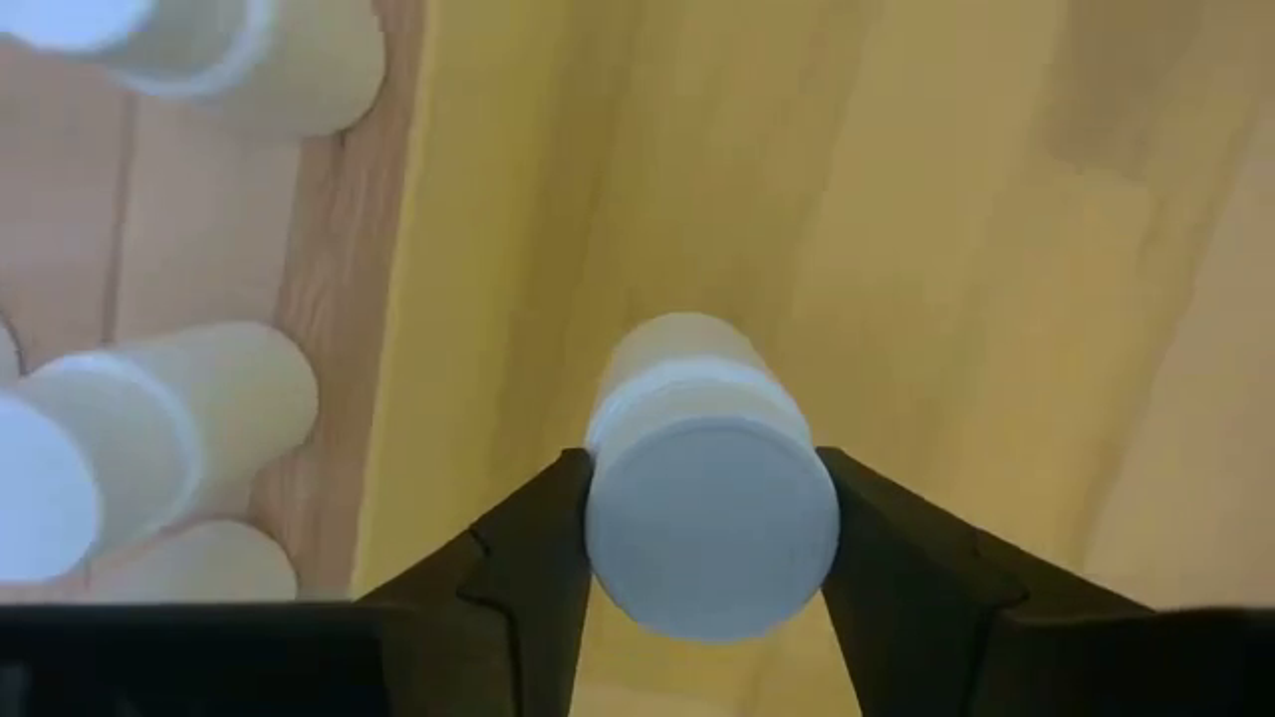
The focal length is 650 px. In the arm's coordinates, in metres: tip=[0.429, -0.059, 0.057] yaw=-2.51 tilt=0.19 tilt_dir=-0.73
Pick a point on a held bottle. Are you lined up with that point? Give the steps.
Held bottle: at (710, 488)
Where the gripper would land: (701, 471)
Gap right in the picture ≈ 0.000 m
Gap up in the picture ≈ 0.005 m (as if seen from straight overhead; perspective puts the point's pixel below the landing spot)
Picture right, in the arm's axes = (cos(yaw), sin(yaw)) = (cos(-2.51), sin(-2.51)) = (-0.807, -0.590)
Picture up, in the arm's axes = (-sin(yaw), cos(yaw)) = (0.590, -0.807)
Move = gap right · picture right + gap up · picture up = 0.000 · (-0.807, -0.590) + 0.005 · (0.590, -0.807) = (0.003, -0.004) m
Target = tip + move = (0.429, -0.059) + (0.003, -0.004) = (0.432, -0.063) m
Length of the move = √(0.003² + (-0.004)²) = 0.005 m
Lined up (within 0.02 m)? 0.005 < 0.02, so yes
